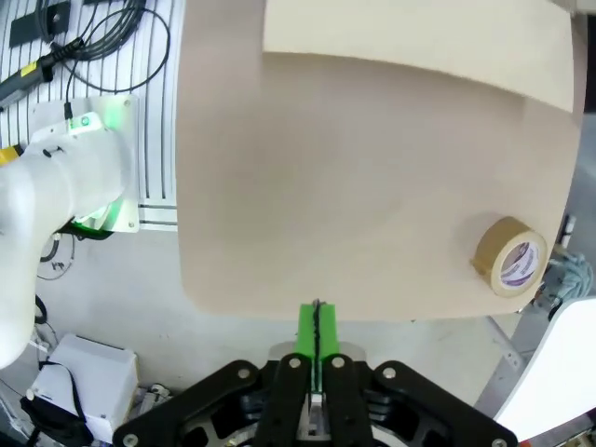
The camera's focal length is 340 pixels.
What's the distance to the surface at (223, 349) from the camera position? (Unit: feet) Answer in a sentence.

The surface at (223, 349) sits 5.3 feet from the camera.

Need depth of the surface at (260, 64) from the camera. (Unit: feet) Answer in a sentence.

The range from the camera to the surface at (260, 64) is 1.1 feet.

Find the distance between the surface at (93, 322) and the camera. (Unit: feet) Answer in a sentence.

The surface at (93, 322) lies at roughly 5.0 feet from the camera.

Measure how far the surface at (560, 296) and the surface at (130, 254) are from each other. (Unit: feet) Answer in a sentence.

Taking depth into account, the surface at (560, 296) and the surface at (130, 254) are 6.2 feet apart.

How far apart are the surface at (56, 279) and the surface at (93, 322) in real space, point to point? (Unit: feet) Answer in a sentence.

Going straight from the surface at (56, 279) to the surface at (93, 322) covers 1.0 feet.

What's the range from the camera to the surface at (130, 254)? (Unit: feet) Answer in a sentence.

From the viewpoint of this photo, the surface at (130, 254) is 4.6 feet away.

